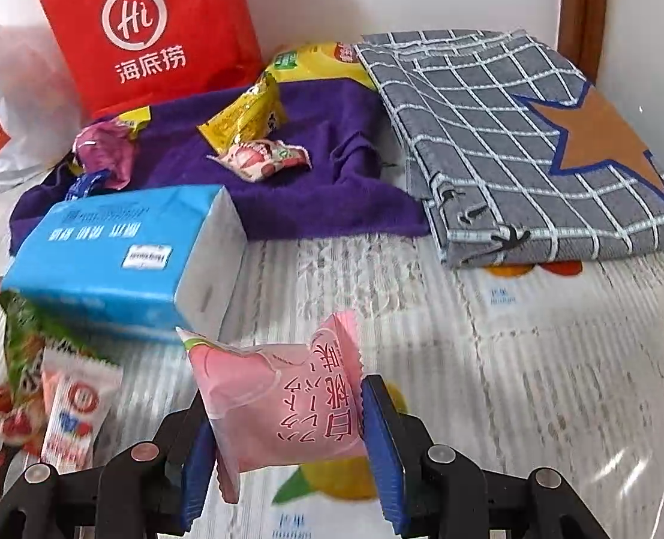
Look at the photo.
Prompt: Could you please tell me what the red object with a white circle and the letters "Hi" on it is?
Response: A red bag

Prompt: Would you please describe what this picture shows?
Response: A black gripper with blue pads holds a small wrapped packet above a covered table, with a towel, a folded cloth, a bag, a blue and white package and more snacks around it.

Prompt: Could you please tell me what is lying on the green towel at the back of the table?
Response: The towel is actually purple, and several colourful wrapped packets are lying on it.

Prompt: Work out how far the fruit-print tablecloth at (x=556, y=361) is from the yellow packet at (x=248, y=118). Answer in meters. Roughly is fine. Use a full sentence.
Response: A string stretched from the fruit-print tablecloth at (x=556, y=361) to the yellow packet at (x=248, y=118) would measure 0.30 meters.

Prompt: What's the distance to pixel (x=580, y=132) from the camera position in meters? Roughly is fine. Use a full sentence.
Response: In camera coordinates, pixel (x=580, y=132) has a depth of 0.27 meters.

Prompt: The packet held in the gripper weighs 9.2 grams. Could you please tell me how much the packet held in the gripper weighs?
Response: The packet held in the gripper weighs 9.2 grams.

